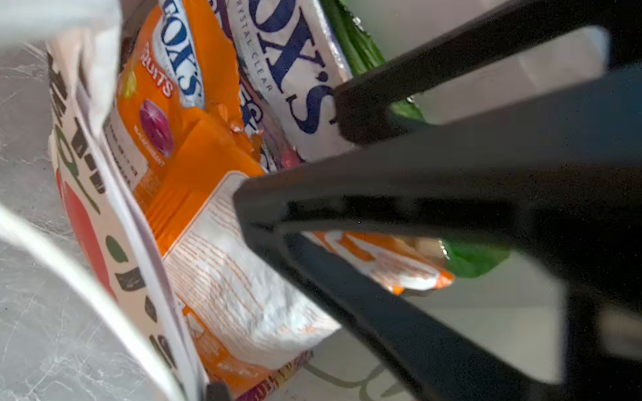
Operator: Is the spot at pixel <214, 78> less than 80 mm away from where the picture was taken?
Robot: nope
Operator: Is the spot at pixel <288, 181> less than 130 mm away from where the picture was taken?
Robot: yep
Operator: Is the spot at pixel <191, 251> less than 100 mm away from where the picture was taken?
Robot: nope
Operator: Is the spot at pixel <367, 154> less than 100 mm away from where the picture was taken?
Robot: yep
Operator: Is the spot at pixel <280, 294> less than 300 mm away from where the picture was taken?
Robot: yep
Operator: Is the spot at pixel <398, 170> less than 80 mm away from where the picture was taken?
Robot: yep
